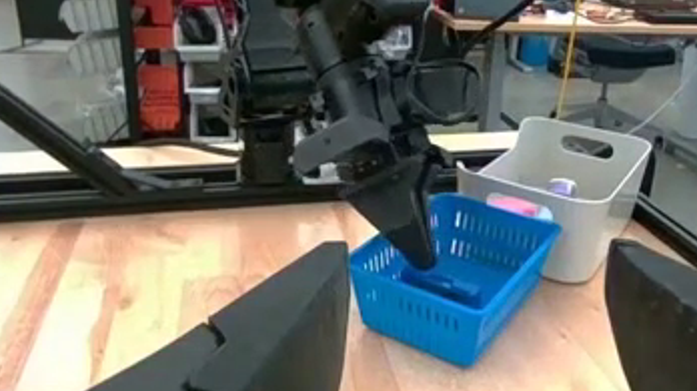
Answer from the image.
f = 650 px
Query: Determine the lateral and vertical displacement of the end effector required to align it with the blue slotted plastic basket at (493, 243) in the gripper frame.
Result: right by 5.6 cm, down by 20.9 cm
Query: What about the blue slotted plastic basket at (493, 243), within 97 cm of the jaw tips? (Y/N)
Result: Y
